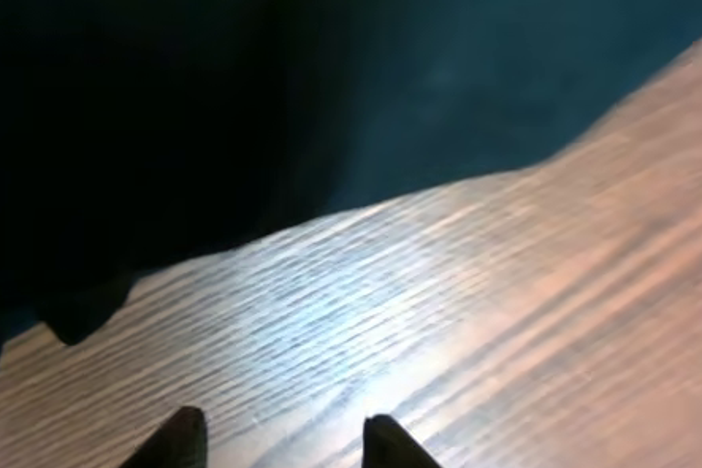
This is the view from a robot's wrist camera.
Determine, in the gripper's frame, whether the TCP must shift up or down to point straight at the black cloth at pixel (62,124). Shift up.
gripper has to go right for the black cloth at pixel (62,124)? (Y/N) N.
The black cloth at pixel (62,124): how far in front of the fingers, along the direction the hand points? Roughly 4.4 centimeters ahead of the tips.
